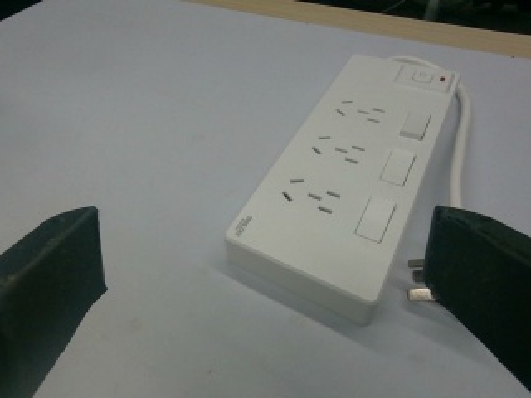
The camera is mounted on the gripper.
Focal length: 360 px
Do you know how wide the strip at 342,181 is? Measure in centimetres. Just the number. 8.3
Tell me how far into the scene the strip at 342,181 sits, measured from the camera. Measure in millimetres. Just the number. 216
